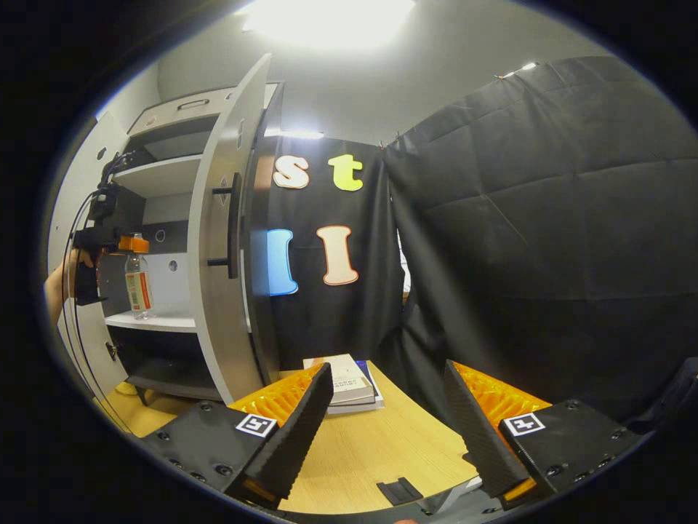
[INFO] farther item, the point at [516, 279] vs the point at [414, 349]: The point at [414, 349]
[INFO] the point at [478, 190] range from camera: 70.4 cm
[INFO] range to the point at [355, 397]: 55.0 cm
[INFO] more remote of the point at [360, 324] and the point at [495, 199]: The point at [360, 324]
[INFO] camera depth of the point at [547, 320]: 47.0 cm
